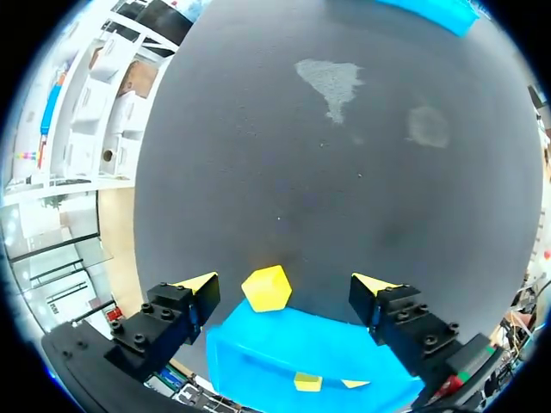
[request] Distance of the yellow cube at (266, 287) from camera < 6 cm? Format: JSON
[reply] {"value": false}
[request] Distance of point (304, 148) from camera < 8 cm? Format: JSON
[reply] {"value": false}
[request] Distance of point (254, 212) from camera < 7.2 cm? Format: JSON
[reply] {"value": false}
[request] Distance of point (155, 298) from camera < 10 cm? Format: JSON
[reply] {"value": true}
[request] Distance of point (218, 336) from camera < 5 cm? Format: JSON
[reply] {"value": false}
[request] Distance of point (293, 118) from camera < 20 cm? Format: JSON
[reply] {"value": true}
